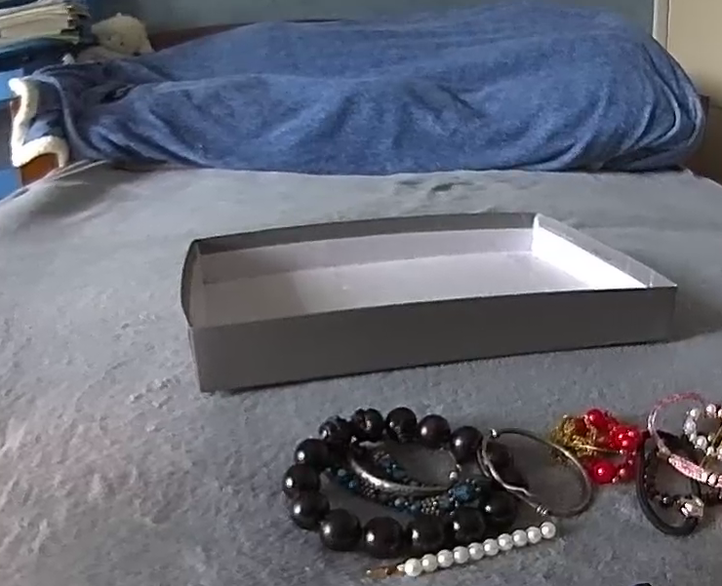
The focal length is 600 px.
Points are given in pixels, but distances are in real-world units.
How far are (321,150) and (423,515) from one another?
0.969 meters

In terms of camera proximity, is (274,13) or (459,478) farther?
(274,13)

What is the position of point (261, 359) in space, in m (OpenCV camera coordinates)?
(-0.048, 0.032, 0.290)

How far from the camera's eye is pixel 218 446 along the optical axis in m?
0.251

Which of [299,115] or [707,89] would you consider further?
[707,89]

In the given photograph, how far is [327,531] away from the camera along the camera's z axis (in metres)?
0.188

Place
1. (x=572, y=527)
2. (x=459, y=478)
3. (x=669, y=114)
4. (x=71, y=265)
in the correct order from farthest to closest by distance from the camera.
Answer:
1. (x=669, y=114)
2. (x=71, y=265)
3. (x=459, y=478)
4. (x=572, y=527)

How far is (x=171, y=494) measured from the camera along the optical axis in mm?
218

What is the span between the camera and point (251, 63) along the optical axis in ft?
4.221

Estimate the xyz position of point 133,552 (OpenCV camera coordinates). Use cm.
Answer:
(-8.1, 8.7, 18.5)

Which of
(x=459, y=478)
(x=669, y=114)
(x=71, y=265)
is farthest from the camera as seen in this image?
(x=669, y=114)

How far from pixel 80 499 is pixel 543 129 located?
1.073m

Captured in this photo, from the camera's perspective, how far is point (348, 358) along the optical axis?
0.301 m

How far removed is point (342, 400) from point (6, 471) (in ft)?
0.541

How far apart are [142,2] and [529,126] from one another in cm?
129.6

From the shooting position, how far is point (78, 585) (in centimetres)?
16.8

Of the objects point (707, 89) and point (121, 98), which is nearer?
point (121, 98)

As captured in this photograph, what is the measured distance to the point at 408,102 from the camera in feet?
3.666

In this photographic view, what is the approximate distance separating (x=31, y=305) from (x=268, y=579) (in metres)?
0.356

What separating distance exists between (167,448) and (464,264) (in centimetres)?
29.4

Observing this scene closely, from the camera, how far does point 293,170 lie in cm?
109.4

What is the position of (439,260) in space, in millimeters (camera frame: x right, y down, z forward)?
(63, -27, 487)

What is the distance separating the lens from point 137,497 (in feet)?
0.709
